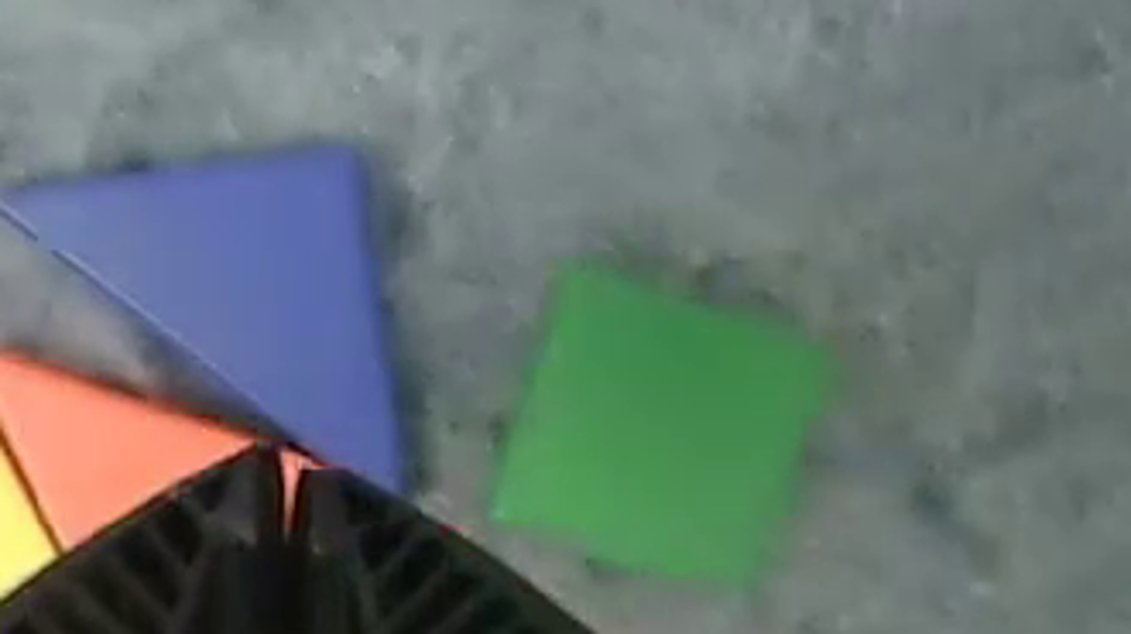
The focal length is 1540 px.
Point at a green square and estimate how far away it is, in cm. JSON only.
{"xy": [659, 419], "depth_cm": 19.5}
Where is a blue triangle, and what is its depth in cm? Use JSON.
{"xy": [248, 289], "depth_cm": 19.1}
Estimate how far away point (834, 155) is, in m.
0.20
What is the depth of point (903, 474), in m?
0.20
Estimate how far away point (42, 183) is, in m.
0.20
